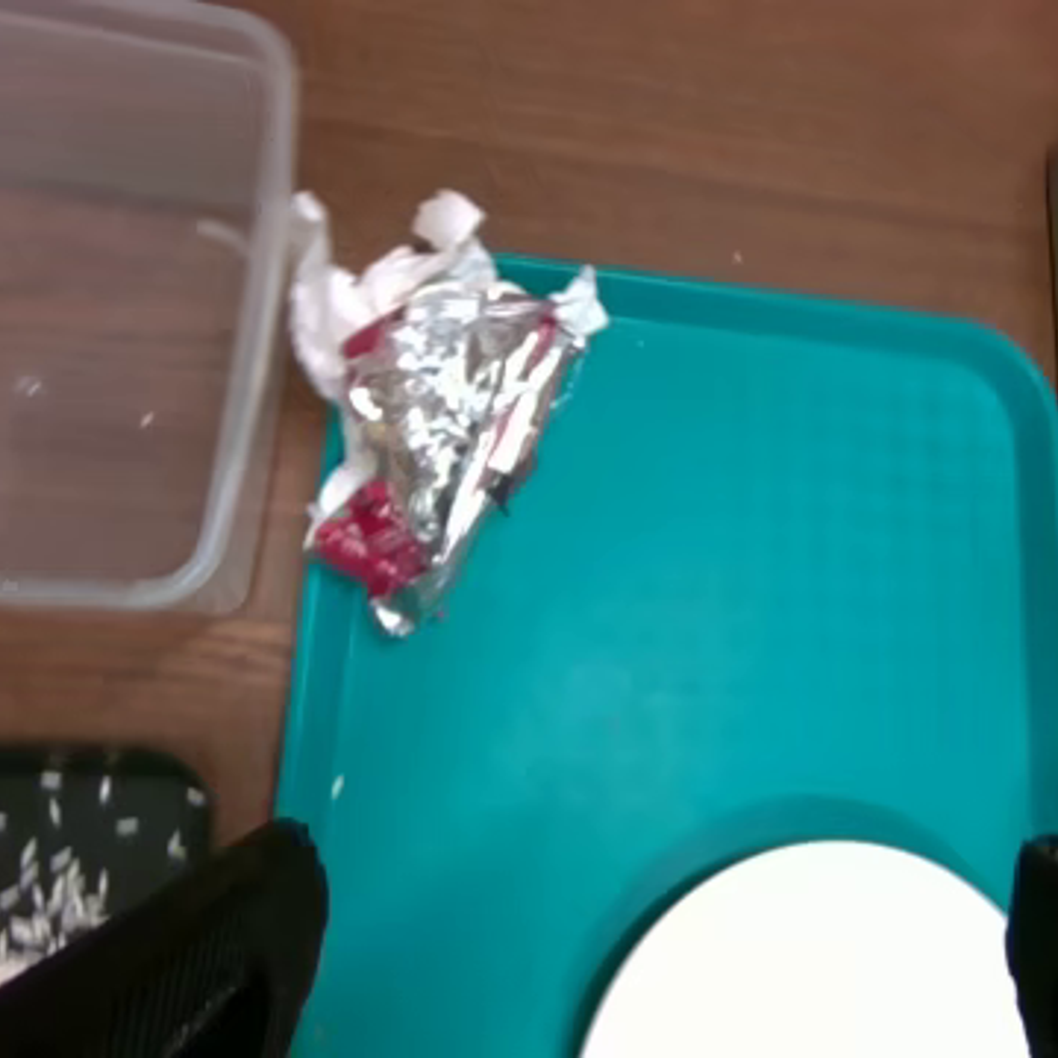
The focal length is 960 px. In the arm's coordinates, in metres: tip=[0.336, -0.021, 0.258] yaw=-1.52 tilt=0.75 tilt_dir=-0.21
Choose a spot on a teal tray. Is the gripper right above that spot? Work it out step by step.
Teal tray: at (742, 662)
Going straight down, the gripper lands at: (497, 807)
Error right in the image ≈ 0.092 m
Error up in the image ≈ 0.054 m
Image right, in the arm's axes = (cos(yaw), sin(yaw)) = (cos(-1.52), sin(-1.52)) = (0.051, -0.999)
Image up, in the arm's axes = (-sin(yaw), cos(yaw)) = (0.999, 0.051)
Move = error right × image right + error up × image up = 0.092 × (0.051, -0.999) + 0.054 × (0.999, 0.051) = (0.059, -0.089) m
Goal = tip + move = (0.336, -0.021) + (0.059, -0.089) = (0.395, -0.110) m
Length of the move = √(0.059² + (-0.089)²) = 0.107 m
Lined up (within 0.02 m)? 0.107 ≥ 0.02, so no
